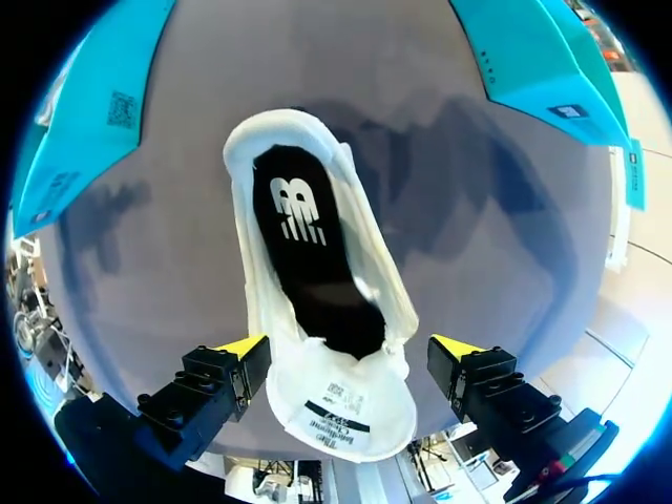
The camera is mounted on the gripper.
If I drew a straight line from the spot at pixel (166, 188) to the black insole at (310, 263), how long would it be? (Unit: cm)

A string stretched from the spot at pixel (166, 188) to the black insole at (310, 263) would measure 17.4 cm.

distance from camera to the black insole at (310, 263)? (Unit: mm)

The black insole at (310, 263) has a depth from the camera of 170 mm.

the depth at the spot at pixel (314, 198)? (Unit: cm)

The z-distance from the camera to the spot at pixel (314, 198) is 15.2 cm.

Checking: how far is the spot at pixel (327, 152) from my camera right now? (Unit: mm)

The spot at pixel (327, 152) is at a depth of 86 mm.

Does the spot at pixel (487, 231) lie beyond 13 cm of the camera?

Yes

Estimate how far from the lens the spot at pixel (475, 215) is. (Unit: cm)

The spot at pixel (475, 215) appears at a camera distance of 21.8 cm.

